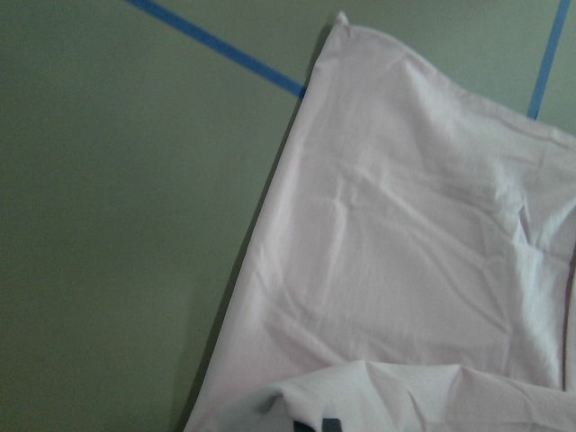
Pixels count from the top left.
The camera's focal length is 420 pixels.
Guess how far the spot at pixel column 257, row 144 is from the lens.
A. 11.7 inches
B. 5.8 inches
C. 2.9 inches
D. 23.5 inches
A
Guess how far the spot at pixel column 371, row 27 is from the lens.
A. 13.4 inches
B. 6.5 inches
A
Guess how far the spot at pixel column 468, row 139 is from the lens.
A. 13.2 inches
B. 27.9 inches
A
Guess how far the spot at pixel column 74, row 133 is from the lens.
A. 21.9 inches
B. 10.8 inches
B
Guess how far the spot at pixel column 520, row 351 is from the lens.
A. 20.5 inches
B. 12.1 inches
B
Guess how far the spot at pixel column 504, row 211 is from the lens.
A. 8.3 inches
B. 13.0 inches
B
